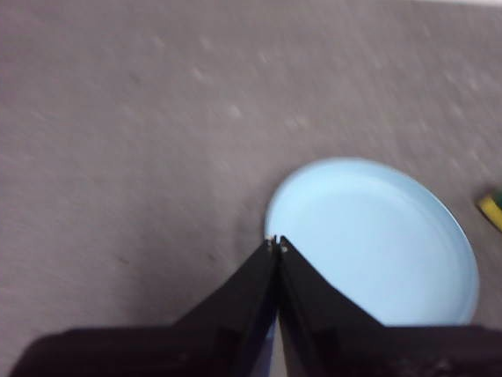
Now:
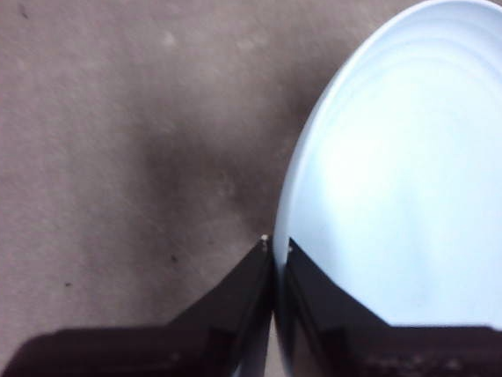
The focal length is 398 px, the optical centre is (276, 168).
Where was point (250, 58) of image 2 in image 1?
[292, 131]
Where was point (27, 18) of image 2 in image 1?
[133, 79]
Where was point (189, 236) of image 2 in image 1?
[229, 246]
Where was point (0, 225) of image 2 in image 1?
[83, 212]
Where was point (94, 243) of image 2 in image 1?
[154, 238]
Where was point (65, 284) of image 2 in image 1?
[125, 264]
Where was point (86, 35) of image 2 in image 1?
[173, 97]
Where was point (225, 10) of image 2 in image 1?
[277, 97]
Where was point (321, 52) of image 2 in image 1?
[347, 135]
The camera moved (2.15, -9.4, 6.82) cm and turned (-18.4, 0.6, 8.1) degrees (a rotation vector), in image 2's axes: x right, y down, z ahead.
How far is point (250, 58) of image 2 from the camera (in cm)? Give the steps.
Match in image 1: (292, 131)
Lens distortion: small
Corrected for the turn = (292, 131) rotated by (18.4, -0.6, -8.1) degrees = (274, -8)
Disparity in y = -8 - 58 = -66 px
Pixels from centre = -8 - 168 = -176 px
Depth = (focal length * move down - pixels from centre * move ahead) / disparity = (398 * (-9.4) - (-176) * 6.82) / (-66) = (-3741.2 - (-1200.32)) / (-66) = -2540.88 / (-66) = 38.5 cm
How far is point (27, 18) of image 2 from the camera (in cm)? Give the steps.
Match in image 1: (133, 79)
Lens distortion: small
Corrected for the turn = (133, 79) rotated by (18.4, -0.6, -8.1) degrees = (87, -45)
Disparity in y = -45 - 18 = -63 px
Pixels from centre = -45 - 168 = -213 px
Depth = (focal length * move down - pixels from centre * move ahead) / disparity = (398 * (-9.4) - (-213) * 6.82) / (-63) = (-3741.2 - (-1452.66)) / (-63) = -2288.54 / (-63) = 36.3 cm
